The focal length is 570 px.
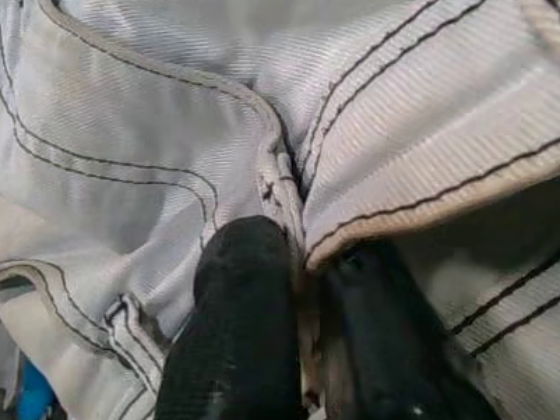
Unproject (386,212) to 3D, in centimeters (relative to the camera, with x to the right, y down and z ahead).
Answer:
(1.4, 0.0, 7.9)

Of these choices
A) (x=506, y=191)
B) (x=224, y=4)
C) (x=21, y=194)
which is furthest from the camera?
(x=21, y=194)

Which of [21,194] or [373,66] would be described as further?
[21,194]

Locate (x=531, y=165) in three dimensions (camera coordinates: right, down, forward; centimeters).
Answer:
(2.8, -0.5, 6.6)

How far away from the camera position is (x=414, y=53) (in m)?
0.081

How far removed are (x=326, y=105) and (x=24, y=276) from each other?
122mm

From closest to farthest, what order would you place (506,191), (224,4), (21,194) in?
(506,191)
(224,4)
(21,194)

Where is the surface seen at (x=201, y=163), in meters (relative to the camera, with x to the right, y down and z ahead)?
(-0.017, -0.010, 0.122)

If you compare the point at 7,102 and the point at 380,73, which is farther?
the point at 7,102

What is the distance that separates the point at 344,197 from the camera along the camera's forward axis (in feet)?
0.284

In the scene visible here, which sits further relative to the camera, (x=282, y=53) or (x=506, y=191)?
(x=282, y=53)

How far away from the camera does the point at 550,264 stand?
0.271 feet

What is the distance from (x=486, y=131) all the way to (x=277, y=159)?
1.71 inches

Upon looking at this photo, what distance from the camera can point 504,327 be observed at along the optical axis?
89 millimetres

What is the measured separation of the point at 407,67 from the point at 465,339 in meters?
0.044

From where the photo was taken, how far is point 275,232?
3.47 inches

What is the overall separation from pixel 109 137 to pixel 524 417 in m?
0.097

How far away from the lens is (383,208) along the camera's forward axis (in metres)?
0.079

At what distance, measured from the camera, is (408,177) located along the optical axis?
0.078 metres

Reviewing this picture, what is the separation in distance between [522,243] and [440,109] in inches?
0.94

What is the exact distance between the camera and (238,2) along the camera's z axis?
0.100 metres

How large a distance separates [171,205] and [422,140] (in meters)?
0.071

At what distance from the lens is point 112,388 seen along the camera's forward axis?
155 mm
